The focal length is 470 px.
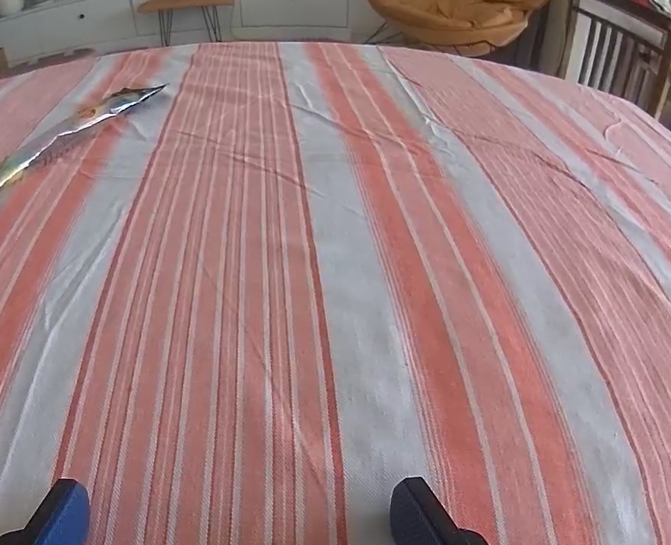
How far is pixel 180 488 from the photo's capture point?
0.11m

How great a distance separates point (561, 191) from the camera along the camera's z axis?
0.27 m

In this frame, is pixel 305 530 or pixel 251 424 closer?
pixel 305 530

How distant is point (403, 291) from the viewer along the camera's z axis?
17.9cm

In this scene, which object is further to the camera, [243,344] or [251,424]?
[243,344]

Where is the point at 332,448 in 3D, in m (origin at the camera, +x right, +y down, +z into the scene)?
(0.000, 0.049, 0.125)

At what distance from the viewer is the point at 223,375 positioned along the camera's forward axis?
5.50 inches

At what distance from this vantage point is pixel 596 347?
0.558ft

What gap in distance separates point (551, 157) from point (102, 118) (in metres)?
0.30

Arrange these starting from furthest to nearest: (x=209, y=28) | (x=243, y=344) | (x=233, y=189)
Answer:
1. (x=209, y=28)
2. (x=233, y=189)
3. (x=243, y=344)

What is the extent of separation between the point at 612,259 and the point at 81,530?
25.9cm

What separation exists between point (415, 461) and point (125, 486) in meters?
0.08

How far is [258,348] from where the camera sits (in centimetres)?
15.0

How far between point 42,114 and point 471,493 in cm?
38.1

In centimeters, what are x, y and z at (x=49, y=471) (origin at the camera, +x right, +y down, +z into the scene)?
(-8.0, 5.5, 10.6)

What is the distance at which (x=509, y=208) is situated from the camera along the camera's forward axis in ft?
0.79

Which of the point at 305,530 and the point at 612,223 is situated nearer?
the point at 305,530

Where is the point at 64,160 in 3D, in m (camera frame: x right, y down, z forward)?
(-0.158, -0.075, 0.245)

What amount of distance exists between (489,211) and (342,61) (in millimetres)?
260

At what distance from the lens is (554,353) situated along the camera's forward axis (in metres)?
0.16

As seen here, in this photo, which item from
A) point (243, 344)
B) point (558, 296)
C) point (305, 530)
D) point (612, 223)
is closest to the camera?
point (305, 530)

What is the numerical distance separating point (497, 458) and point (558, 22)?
2.47m

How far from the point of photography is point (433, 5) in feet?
6.14
